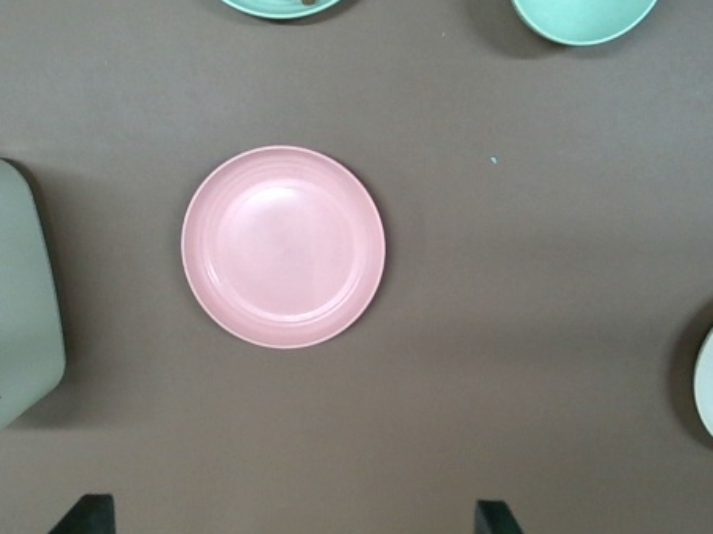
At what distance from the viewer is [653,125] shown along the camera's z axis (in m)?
0.594

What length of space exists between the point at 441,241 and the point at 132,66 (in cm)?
34.2

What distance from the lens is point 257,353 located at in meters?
0.634

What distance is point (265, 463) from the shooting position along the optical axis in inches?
25.77

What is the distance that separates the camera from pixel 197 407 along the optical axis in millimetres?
644

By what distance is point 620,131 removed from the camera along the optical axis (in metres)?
0.595

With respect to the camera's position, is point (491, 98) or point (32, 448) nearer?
point (491, 98)

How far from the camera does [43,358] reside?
572 mm

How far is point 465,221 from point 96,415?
0.443m

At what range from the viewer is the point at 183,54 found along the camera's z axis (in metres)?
0.583

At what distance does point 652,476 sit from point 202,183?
564 millimetres

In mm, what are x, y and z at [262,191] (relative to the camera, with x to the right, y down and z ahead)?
(-94, -74, 604)

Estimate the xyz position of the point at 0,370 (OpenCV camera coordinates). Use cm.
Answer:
(-30.3, 8.8, 50.0)

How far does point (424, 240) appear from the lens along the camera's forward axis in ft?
2.013

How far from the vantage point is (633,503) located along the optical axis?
2.167ft

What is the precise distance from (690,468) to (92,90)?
0.729 m

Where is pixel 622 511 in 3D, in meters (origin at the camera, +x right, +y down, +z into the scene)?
(0.292, 0.268, 0.662)

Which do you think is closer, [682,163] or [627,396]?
[682,163]

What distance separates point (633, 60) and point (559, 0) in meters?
0.091

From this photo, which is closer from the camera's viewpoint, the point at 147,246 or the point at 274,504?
the point at 147,246

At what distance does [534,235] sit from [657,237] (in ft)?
0.394
